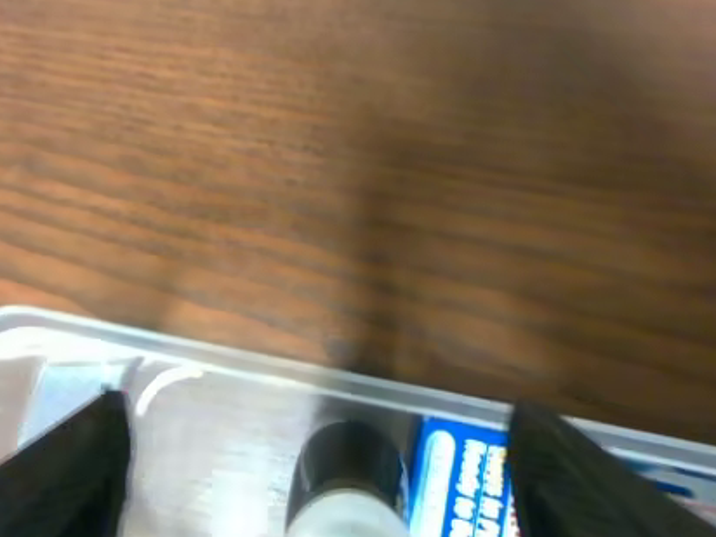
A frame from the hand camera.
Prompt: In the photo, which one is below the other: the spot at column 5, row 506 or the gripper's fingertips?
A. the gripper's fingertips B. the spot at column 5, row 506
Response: B

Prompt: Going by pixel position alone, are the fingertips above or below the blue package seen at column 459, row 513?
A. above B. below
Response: A

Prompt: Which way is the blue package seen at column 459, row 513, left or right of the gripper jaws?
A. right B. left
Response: A

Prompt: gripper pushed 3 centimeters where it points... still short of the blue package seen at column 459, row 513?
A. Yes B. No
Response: A

